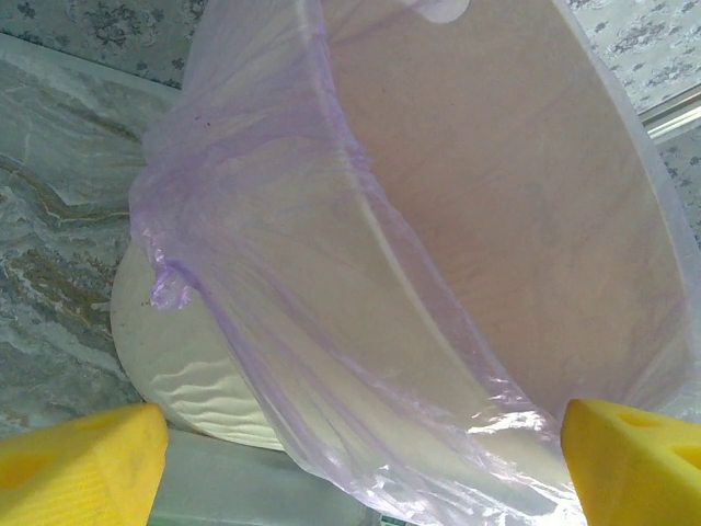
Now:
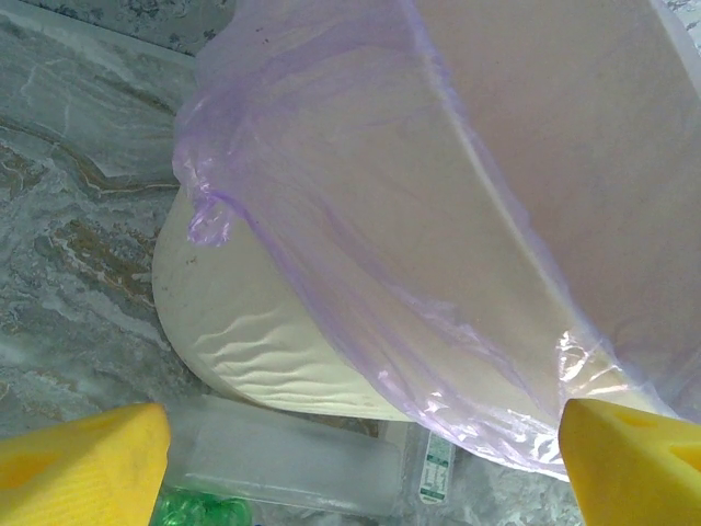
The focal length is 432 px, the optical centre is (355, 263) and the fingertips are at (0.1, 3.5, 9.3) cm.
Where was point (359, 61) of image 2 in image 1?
[290, 149]
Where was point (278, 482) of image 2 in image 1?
[236, 516]
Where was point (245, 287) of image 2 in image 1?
[197, 334]
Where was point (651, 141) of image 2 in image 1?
[595, 182]
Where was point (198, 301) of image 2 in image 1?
[153, 342]
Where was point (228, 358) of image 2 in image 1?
[184, 398]
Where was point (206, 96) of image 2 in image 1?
[156, 174]
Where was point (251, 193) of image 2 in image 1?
[203, 265]
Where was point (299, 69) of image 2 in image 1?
[238, 154]
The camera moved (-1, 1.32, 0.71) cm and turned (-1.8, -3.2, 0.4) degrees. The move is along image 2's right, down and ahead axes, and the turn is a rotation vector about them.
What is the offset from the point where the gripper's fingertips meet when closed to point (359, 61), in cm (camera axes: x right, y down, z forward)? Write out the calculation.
In image 1: (290, 149)
Lens distortion: small
Without the rotation = (290, 149) rotated by (1.8, 3.2, -0.4) degrees = (313, 136)
Parallax in y = 136 - 61 = 75 px
Pixels from centre = 136 - 263 = -127 px
Depth = (focal length × move down - pixels from centre × move ahead) / parallax = (432 × 1.32 - (-127) × 0.71) / 75 = (570.24 - (-90.17)) / 75 = 660.41 / 75 = 8.8 cm
Right of the camera = (x - centre x) × depth / focal length = (359 - 355) × 8.8 / 432 = 0.1 cm
Down from the camera = (y - centre y) × depth / focal length = (61 - 263) × 8.8 / 432 = -4.1 cm
From the fingertips = (right, down, depth) - fingertips = (0.1, -4.1, 8.8) - (0.1, 3.5, 9.3) = (0.0, -7.6, -0.5) cm
Between the fingers? no
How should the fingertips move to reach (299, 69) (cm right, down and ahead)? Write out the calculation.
In image 1: (238, 154)
Lens distortion: small
Without the rotation = (238, 154) rotated by (1.8, 3.2, -0.4) degrees = (262, 142)
Parallax in y = 142 - 69 = 73 px
Pixels from centre = 142 - 263 = -121 px
Depth = (focal length × move down - pixels from centre × move ahead) / parallax = (432 × 1.32 - (-121) × 0.71) / 73 = (570.24 - (-85.91)) / 73 = 656.15 / 73 = 9.0 cm
Right of the camera = (x - centre x) × depth / focal length = (299 - 355) × 9.0 / 432 = -1.2 cm
Down from the camera = (y - centre y) × depth / focal length = (69 - 263) × 9.0 / 432 = -4.0 cm
From the fingertips = (right, down, depth) - fingertips = (-1.2, -4.0, 9.0) - (0.1, 3.5, 9.3) = (-1.3, -7.5, -0.3) cm
Between the fingers? no
